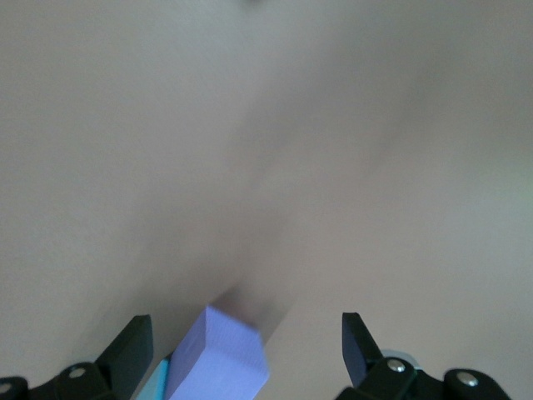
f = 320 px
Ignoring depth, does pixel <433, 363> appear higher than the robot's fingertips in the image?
no
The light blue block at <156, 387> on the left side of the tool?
yes
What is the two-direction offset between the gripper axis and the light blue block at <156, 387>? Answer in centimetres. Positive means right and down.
[-8.3, 10.8]
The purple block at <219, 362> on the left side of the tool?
yes
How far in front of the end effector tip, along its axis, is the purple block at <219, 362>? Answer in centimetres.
6.8
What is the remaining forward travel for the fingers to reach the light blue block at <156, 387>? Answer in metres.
0.093
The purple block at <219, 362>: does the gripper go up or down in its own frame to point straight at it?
down
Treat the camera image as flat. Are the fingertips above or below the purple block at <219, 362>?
above
